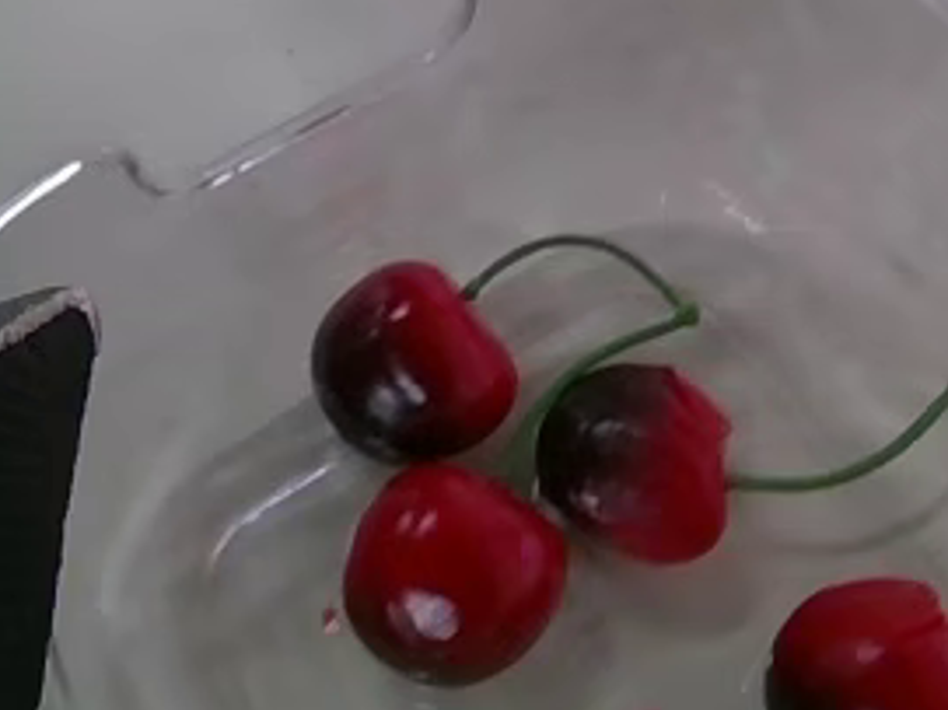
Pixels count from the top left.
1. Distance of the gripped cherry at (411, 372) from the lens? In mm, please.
Approximately 217mm.
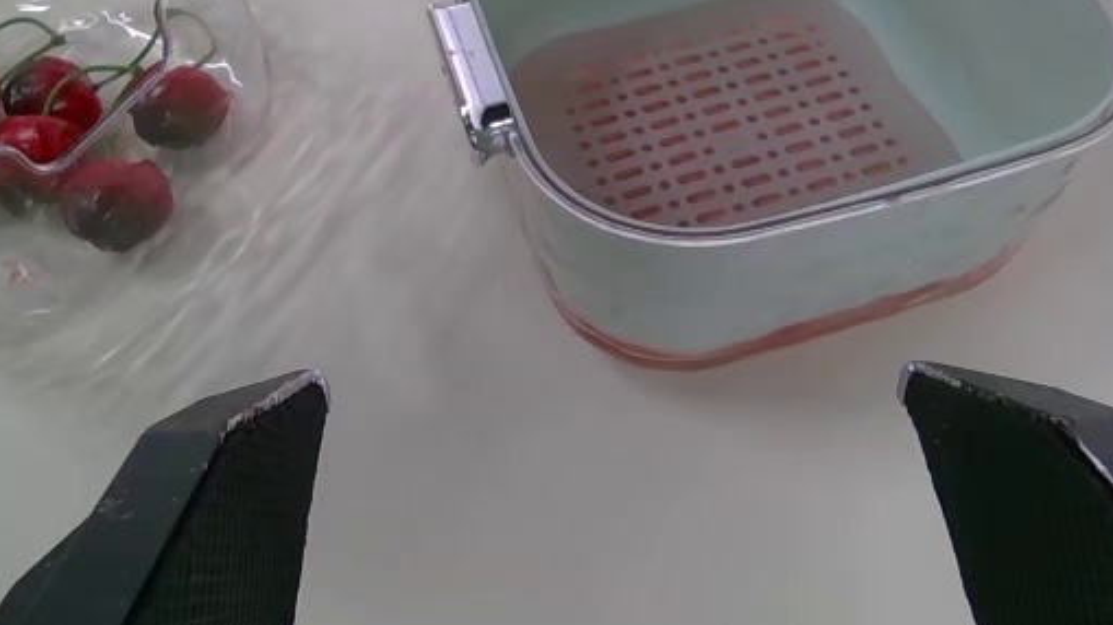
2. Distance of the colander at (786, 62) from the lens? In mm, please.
Approximately 279mm.
